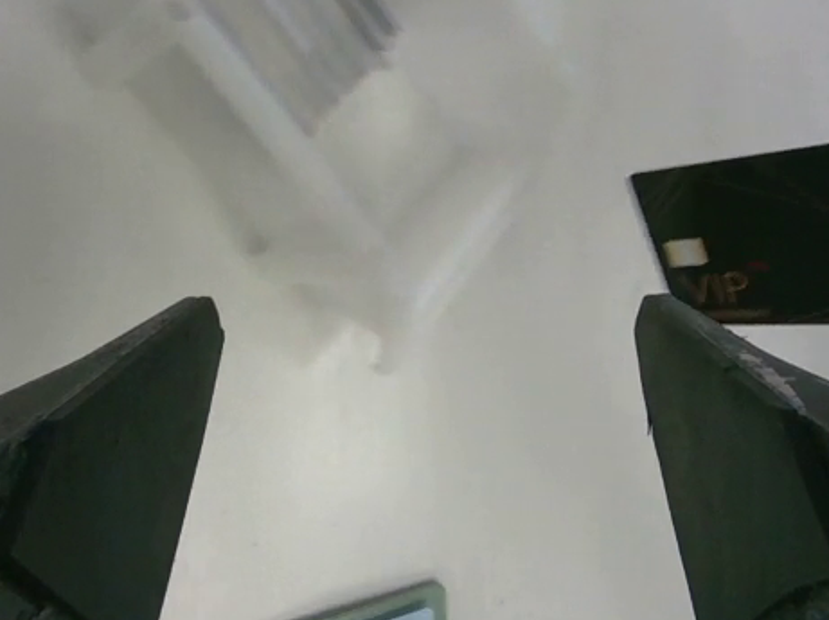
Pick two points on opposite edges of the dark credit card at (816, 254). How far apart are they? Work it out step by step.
Real size ≈ 4.7 cm
Edge pixels: (801, 150), (827, 323)
Size in the image = √((827 - 801)² + (323 - 150)²) = 175 px
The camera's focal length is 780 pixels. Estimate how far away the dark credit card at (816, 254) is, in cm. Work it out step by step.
Depth = focal length × real size / size in the image = 780 × 4.7 / 175 = 20.9 cm
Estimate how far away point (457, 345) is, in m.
0.342
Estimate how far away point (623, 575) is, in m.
0.398
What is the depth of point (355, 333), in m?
0.310
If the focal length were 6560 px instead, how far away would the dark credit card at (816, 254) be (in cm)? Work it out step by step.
Depth = focal length × real size / size in the image = 6560 × 4.7 / 175 = 176.2 cm
